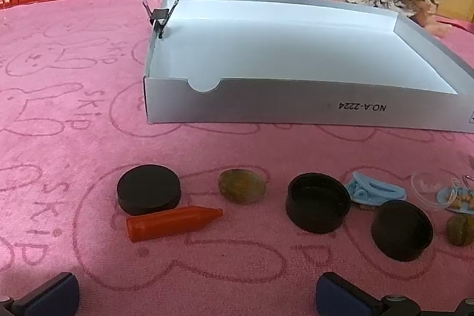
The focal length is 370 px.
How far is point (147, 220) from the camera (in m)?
0.170
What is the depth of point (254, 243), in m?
0.173
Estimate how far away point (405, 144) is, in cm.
23.1
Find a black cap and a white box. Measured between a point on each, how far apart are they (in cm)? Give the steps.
Black cap: at (148, 188), depth ≈ 18.9 cm
White box: at (232, 56), depth ≈ 31.7 cm
Difference across the image ≈ 13.3 cm
Depth difference = 31.7 - 18.9 = 12.8 cm
Straight-line distance = sqrt(difference across the image^2 + depth difference^2) = sqrt(13.3^2 + 12.8^2) = 18.5 cm
